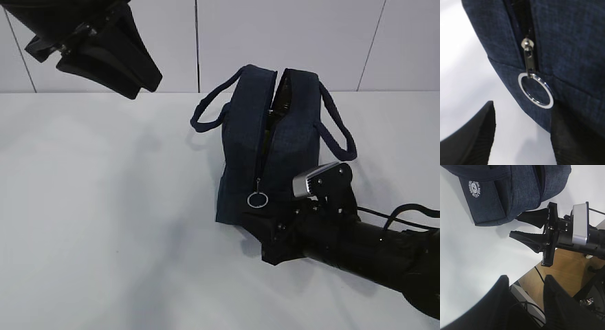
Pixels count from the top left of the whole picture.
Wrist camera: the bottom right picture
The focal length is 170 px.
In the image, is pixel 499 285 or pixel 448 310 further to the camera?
pixel 448 310

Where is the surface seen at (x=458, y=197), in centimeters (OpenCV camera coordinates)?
(-13.1, -10.3, 35.3)

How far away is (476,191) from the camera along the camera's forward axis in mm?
294

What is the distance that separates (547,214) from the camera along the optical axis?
0.313m

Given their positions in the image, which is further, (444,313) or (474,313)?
(444,313)

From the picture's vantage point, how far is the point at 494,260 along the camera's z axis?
39.7 centimetres

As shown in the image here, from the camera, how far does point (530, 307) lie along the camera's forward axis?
0.709 m

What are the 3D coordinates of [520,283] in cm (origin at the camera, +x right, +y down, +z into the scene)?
(-1.7, 27.7, 131.4)

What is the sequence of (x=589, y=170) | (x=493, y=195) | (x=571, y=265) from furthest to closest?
(x=571, y=265), (x=589, y=170), (x=493, y=195)

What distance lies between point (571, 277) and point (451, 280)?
1405 mm

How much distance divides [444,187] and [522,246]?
21.6 cm

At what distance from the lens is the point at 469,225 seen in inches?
14.41

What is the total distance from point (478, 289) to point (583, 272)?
58.32 inches

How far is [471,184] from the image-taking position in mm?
297

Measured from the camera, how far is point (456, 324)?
0.218 feet

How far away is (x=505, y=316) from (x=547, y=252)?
0.188 metres

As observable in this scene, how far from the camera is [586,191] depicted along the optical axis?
0.562 m
